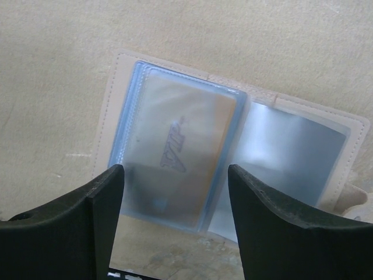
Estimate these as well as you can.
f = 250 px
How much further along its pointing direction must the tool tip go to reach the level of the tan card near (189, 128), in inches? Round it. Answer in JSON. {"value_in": 1}
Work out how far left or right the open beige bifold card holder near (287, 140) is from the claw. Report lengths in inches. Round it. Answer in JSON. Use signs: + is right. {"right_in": 3}
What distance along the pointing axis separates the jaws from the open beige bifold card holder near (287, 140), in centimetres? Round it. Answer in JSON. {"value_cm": 2}
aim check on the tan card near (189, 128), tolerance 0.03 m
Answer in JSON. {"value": true}
